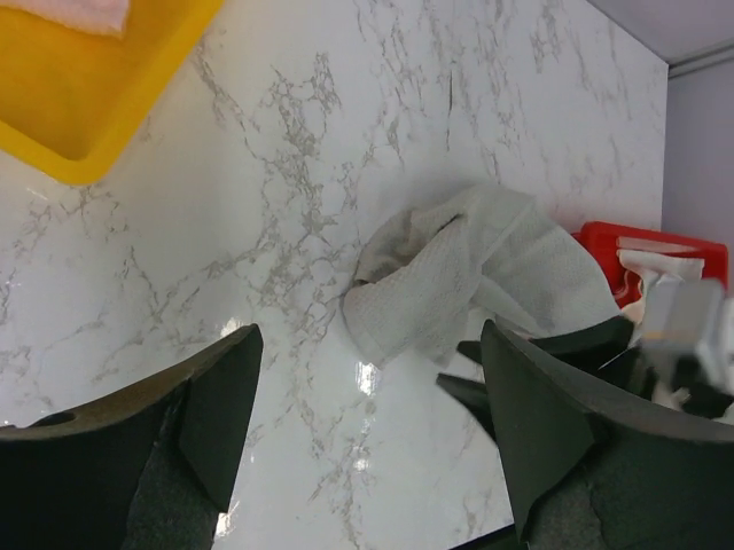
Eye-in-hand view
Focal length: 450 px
1. Camera-to-pixel (621,260) range?
A: 0.67 meters
B: 3.12 meters
C: 1.45 meters
D: 6.71 meters
A
2. Camera-to-pixel (88,202) range?
A: 0.14 meters
B: 0.20 meters
C: 0.29 meters
D: 0.10 meters
C
3. Camera-to-pixel (477,277) range?
A: 0.42 meters
B: 0.83 meters
C: 0.22 meters
A
4. Camera-to-pixel (168,119) range?
A: 0.53 meters
B: 0.89 meters
C: 0.32 meters
C
